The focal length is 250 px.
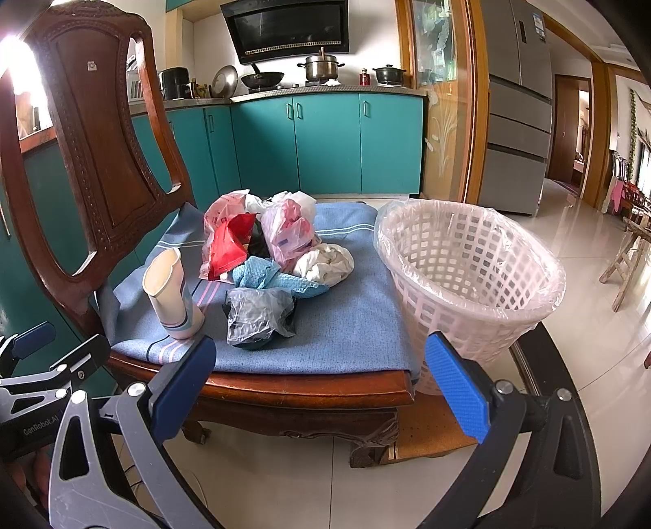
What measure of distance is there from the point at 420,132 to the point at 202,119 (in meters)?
1.320

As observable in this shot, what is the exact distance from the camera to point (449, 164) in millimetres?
1122

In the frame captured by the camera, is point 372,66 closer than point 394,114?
No

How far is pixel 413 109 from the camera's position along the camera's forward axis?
1.302 metres

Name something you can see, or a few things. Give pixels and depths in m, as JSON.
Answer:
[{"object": "lined basket", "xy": [468, 281], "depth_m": 0.430}, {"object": "blue cloth", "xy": [346, 326], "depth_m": 0.250}, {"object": "grey bag", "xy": [258, 315], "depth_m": 0.218}, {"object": "chair", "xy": [285, 391], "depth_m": 0.199}]

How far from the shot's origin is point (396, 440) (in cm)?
31.3

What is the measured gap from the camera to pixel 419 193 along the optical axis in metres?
1.651

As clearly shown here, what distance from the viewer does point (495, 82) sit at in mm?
966

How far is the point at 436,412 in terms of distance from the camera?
33.9 centimetres

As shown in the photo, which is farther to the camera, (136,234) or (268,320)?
(136,234)

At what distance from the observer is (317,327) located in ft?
0.832

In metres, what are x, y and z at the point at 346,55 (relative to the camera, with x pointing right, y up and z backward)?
(0.191, 1.639, -1.452)

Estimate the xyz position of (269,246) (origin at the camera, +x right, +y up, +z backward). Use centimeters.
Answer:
(-6.1, 2.1, -28.5)

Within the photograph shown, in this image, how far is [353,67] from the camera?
59.43 inches

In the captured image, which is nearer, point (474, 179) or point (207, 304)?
point (207, 304)

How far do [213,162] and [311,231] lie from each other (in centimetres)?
123.9

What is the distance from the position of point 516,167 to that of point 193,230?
6.241ft

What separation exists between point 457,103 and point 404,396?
129.6 cm
